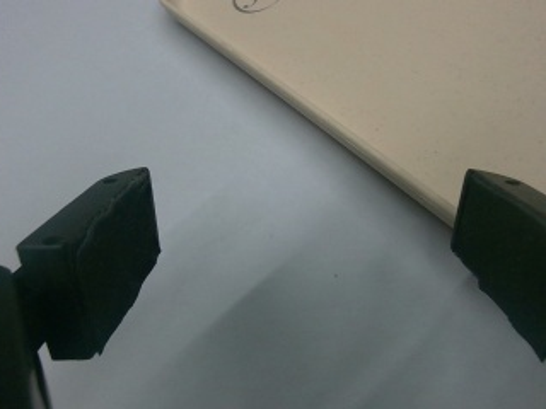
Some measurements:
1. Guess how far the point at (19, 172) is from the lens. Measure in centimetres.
17.4 centimetres.
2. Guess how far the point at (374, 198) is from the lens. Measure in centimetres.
12.9 centimetres.
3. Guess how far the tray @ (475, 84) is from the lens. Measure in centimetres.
14.0 centimetres.
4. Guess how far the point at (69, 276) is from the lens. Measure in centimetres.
6.6 centimetres.
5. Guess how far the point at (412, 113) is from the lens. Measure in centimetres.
14.0 centimetres.
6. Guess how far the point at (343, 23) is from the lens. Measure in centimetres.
17.4 centimetres.
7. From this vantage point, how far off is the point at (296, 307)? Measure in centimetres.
11.7 centimetres.
